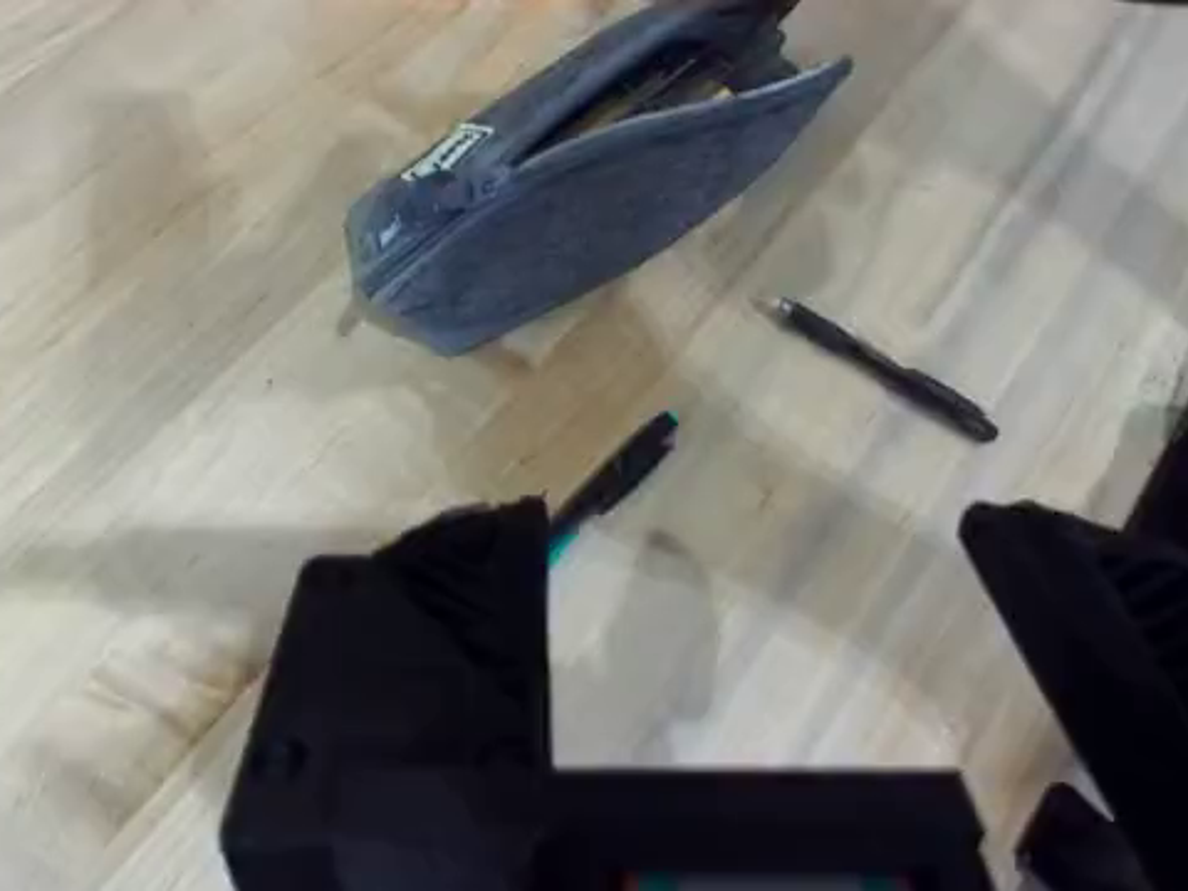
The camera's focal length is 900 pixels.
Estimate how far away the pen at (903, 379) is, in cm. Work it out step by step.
Physical size ≈ 13.2 cm
Endpoints: (778, 307), (999, 435)
Size in the image = sqrt((999 - 778)^2 + (435 - 307)^2) = 255 px
Distance from the camera = focal length * physical size / size in the image = 900 * 13.2 / 255 = 46.6 cm
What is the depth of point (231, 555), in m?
0.346
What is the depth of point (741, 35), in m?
0.395
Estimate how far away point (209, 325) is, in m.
0.360
